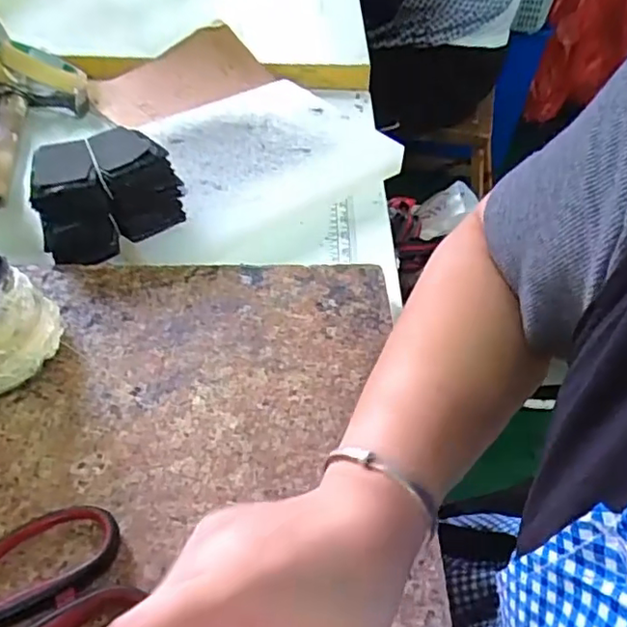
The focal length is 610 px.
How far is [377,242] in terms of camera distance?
1.934 feet

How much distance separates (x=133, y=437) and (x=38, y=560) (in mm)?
84

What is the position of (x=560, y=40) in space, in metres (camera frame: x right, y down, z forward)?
(0.678, -0.747, 1.664)

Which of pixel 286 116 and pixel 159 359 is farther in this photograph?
pixel 286 116

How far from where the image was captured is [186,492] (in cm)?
34.9

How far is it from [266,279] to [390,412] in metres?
0.22

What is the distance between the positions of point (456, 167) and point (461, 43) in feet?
1.68

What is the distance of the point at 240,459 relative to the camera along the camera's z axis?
365mm

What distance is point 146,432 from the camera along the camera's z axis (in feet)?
1.24

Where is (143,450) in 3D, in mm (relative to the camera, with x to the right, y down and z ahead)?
(-102, 83, 367)

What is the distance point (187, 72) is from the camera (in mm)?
748

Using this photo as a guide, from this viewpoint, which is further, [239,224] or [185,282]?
[239,224]

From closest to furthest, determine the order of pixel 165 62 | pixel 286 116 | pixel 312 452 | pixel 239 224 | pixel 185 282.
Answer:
1. pixel 312 452
2. pixel 185 282
3. pixel 239 224
4. pixel 286 116
5. pixel 165 62

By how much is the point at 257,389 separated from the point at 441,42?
96.6 centimetres

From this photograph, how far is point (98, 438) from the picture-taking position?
1.222 feet

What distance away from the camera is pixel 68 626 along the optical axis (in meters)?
0.29

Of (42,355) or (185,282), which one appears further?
(185,282)

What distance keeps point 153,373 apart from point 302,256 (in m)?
0.21

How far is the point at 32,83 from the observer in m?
0.69

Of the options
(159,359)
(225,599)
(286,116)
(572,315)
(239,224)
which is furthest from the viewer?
(286,116)

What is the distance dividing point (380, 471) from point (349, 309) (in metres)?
0.21

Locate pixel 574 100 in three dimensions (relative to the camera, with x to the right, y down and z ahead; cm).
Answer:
(85.1, -69.2, 197.1)

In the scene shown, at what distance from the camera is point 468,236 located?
0.34 metres
